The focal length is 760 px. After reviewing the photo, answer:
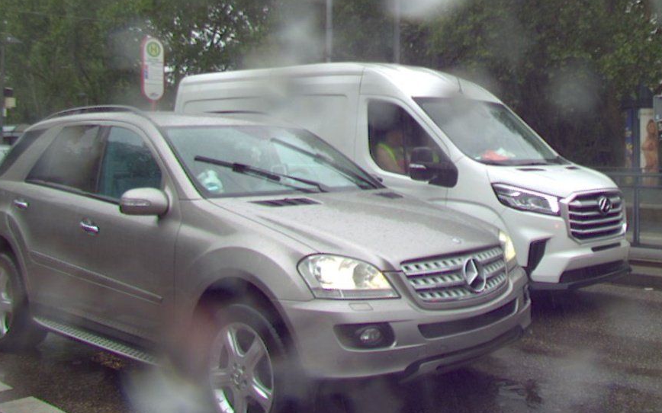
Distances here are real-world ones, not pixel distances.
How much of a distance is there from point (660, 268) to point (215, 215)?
620 cm

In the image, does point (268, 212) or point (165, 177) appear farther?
point (165, 177)

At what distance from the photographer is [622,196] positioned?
6961mm

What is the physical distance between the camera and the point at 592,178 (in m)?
6.96

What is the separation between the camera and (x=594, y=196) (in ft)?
22.1

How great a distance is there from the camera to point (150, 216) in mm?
4457

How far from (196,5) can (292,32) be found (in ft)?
23.9

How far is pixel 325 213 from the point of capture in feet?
13.4

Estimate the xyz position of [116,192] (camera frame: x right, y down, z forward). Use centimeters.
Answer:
(-123, -9, 457)

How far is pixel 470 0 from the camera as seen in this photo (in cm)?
3363

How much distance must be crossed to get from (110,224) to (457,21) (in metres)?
31.1

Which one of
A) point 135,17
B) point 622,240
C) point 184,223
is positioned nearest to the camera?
point 184,223

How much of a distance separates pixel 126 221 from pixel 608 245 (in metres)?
4.25

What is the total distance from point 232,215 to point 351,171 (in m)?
1.72

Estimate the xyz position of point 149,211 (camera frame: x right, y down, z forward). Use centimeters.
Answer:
(-101, 2, 443)

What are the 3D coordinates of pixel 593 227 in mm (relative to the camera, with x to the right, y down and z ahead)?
(2347, 183, 6644)

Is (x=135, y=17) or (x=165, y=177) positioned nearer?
(x=165, y=177)

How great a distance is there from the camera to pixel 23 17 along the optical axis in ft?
185

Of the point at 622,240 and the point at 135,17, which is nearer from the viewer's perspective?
the point at 622,240

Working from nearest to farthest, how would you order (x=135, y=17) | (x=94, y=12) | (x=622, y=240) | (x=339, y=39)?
(x=622, y=240), (x=339, y=39), (x=135, y=17), (x=94, y=12)

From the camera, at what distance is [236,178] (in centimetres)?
562

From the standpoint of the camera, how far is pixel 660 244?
8.76 m

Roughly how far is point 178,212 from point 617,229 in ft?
14.0
